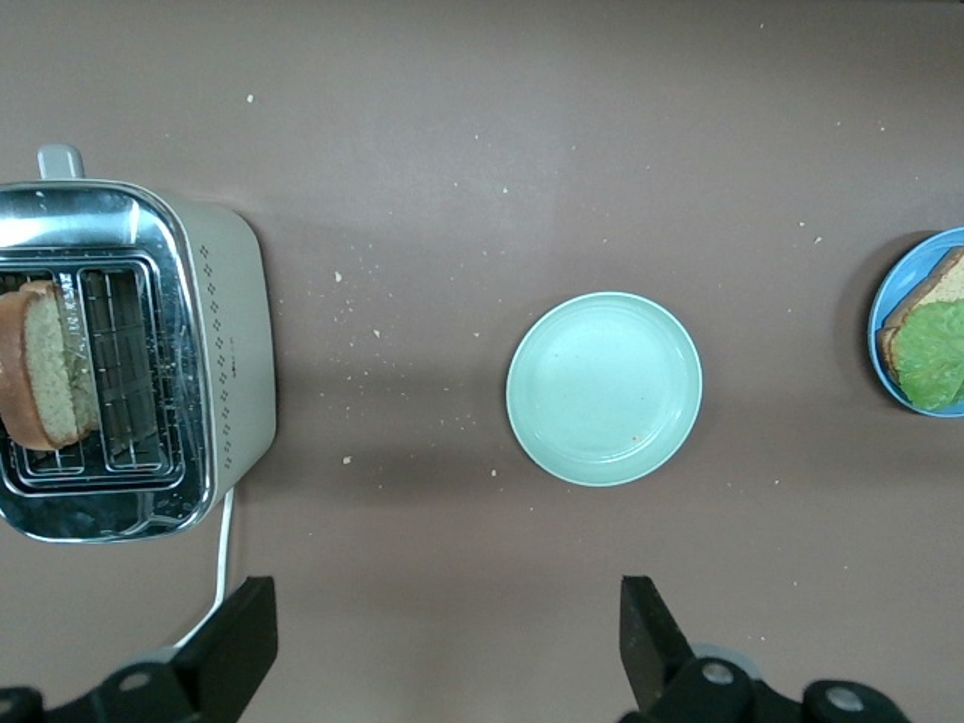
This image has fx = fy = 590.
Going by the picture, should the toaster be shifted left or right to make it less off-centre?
right

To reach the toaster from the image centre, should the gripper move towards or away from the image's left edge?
towards

